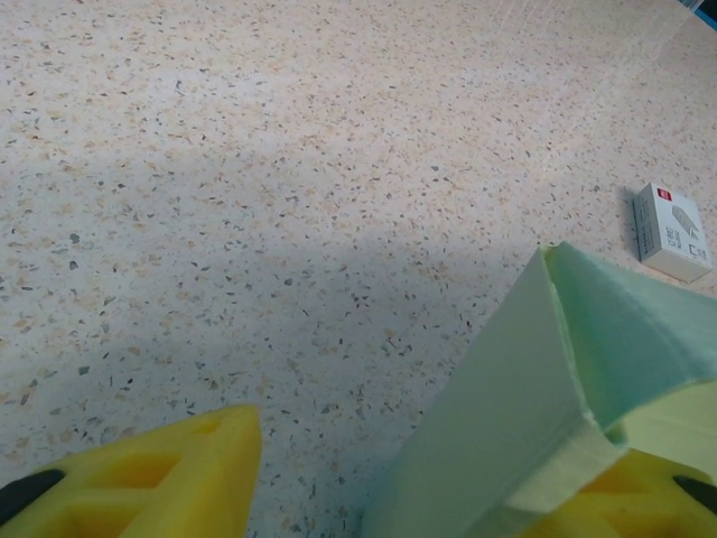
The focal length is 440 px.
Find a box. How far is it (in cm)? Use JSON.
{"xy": [670, 234], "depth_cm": 23.2}
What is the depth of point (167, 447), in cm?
7.1
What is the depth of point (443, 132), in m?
0.256
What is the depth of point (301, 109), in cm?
23.5
